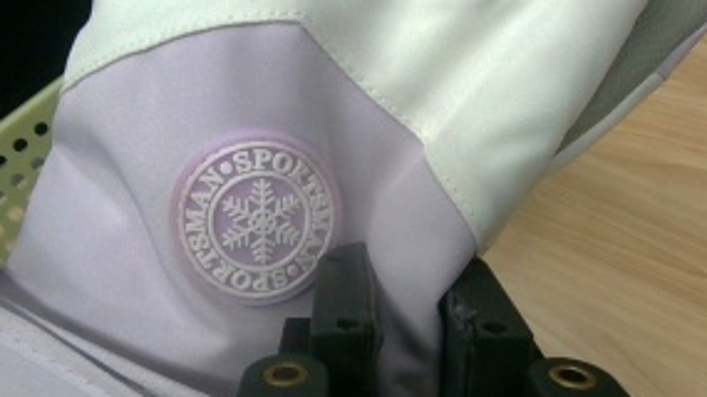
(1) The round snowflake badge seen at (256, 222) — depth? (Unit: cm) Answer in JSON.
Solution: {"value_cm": 9}
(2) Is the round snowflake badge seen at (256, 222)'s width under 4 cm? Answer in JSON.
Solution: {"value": true}
